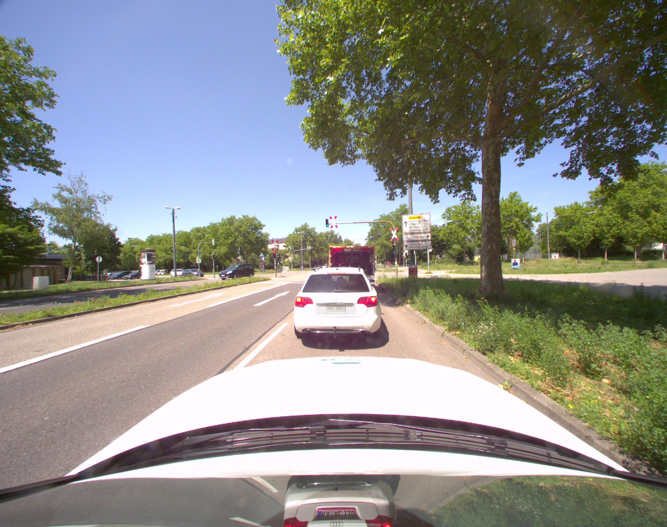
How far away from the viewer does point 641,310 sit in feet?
18.1

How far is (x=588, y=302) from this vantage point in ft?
21.4

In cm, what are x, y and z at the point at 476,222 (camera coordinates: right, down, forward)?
(2709, -752, 4868)

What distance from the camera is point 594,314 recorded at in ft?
18.8

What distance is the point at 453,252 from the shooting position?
60.0m

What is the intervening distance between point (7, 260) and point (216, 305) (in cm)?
2643

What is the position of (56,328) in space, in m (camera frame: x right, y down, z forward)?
(-7.19, 1.69, 6.36)

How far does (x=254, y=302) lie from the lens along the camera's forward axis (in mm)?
10025

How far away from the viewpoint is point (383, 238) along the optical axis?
203ft

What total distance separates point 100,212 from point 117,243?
5.54m

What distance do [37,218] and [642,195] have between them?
2744 inches

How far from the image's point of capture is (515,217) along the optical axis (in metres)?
47.1

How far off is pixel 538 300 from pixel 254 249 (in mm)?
73631

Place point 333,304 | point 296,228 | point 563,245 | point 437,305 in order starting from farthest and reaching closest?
point 296,228 → point 563,245 → point 437,305 → point 333,304

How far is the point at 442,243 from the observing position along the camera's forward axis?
200 feet

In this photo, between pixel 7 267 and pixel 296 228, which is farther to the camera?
pixel 296 228

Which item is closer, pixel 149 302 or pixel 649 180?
pixel 149 302

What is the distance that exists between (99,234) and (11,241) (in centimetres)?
1072

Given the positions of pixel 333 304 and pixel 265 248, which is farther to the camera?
pixel 265 248

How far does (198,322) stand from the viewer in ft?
22.5

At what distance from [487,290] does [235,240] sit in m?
69.2

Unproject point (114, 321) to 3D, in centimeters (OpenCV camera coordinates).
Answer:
(-636, 167, 709)

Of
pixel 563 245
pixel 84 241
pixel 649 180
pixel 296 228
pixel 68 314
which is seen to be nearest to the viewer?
pixel 68 314
